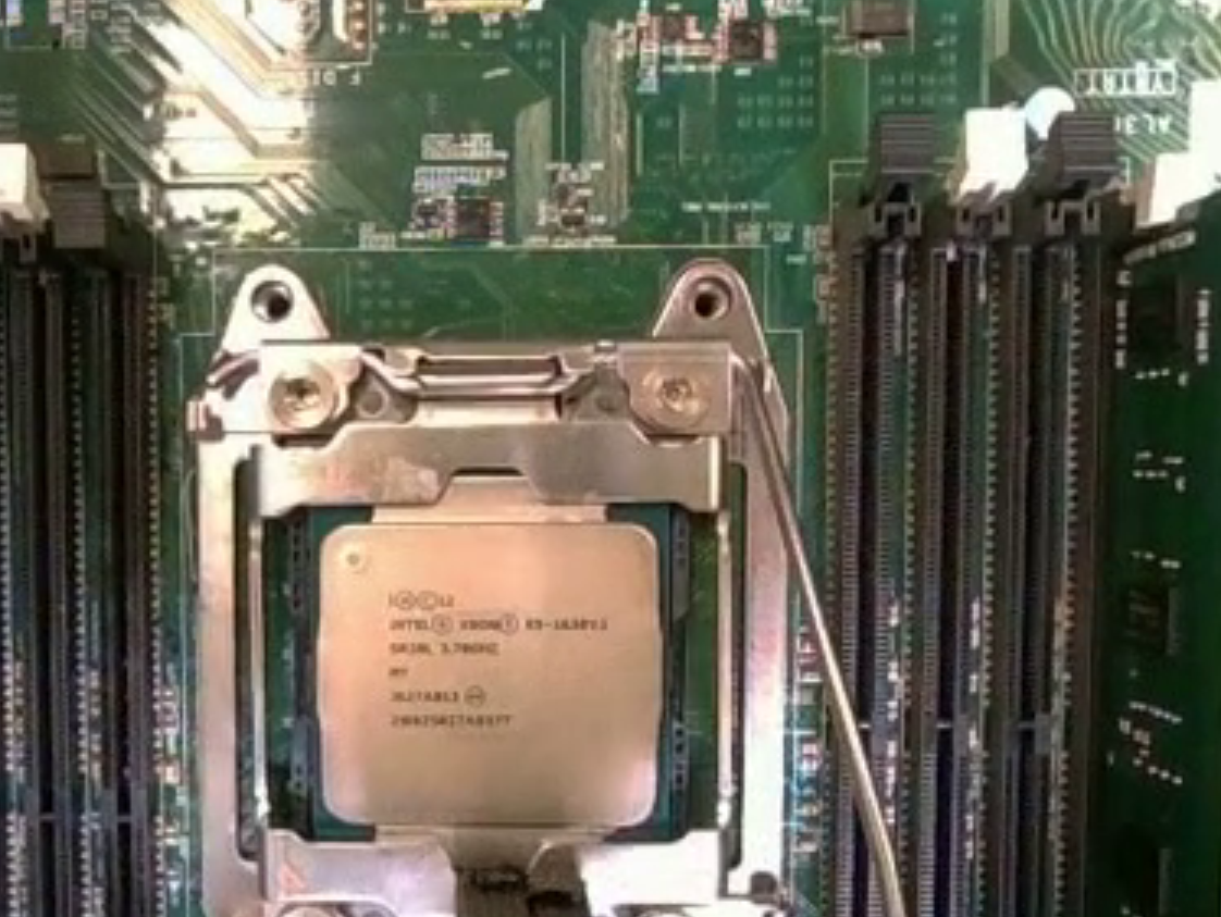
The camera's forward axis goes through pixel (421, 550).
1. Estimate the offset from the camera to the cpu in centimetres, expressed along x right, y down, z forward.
(0.8, 1.1, 15.9)
